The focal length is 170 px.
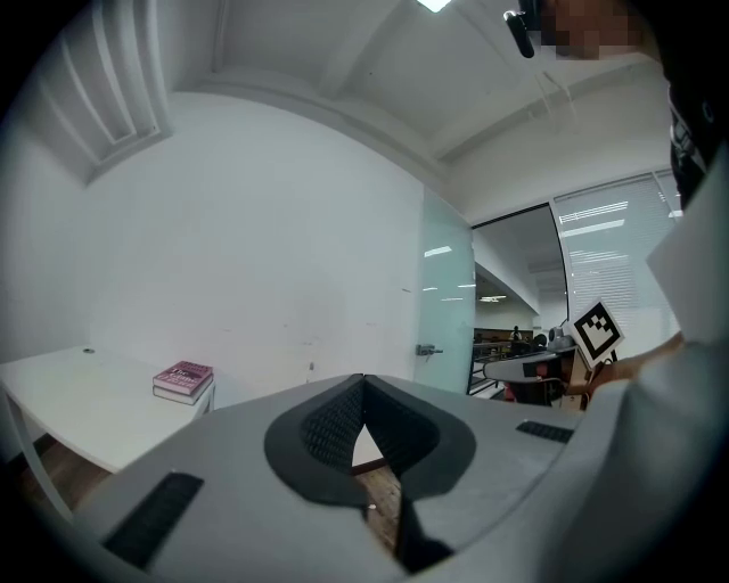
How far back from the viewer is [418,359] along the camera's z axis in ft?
3.764

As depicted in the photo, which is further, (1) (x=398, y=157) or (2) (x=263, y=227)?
(1) (x=398, y=157)

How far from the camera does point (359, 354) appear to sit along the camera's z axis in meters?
1.017

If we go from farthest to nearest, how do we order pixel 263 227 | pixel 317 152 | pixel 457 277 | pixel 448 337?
pixel 457 277 → pixel 448 337 → pixel 317 152 → pixel 263 227

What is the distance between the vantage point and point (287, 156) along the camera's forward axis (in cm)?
87.4

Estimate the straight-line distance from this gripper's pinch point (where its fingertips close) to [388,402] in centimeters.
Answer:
3.1

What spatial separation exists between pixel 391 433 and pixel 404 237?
4.479ft

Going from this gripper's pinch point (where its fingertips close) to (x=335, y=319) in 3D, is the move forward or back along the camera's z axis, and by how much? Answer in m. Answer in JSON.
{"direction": "forward", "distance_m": 0.852}

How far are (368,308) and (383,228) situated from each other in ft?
1.929

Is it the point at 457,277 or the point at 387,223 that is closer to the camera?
the point at 387,223

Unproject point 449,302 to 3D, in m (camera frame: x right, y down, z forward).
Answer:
(0.798, 0.103, 1.532)

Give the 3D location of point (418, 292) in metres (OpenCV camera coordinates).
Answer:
(0.424, 0.005, 1.328)

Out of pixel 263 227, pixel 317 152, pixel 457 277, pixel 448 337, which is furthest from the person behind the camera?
pixel 457 277

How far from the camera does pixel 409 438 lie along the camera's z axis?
0.065m

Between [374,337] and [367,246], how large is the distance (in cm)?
59.9

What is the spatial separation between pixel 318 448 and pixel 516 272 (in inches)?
189.80

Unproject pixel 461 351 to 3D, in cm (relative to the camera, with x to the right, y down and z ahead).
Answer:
(100.5, 62.3, 159.8)

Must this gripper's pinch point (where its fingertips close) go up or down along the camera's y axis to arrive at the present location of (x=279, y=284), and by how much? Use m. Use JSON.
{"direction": "up", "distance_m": 0.091}

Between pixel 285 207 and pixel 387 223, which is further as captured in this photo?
pixel 387 223

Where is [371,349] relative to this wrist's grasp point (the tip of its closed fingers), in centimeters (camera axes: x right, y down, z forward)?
(3.6, 31.5, 95.6)

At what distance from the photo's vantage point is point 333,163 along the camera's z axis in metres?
1.038

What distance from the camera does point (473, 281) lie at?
1805 mm

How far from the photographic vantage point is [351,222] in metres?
1.071

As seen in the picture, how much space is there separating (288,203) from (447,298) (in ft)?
4.849

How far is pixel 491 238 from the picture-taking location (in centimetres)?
241.5

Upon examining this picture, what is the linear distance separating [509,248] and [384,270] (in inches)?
127.15

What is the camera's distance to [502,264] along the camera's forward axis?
285.9 centimetres
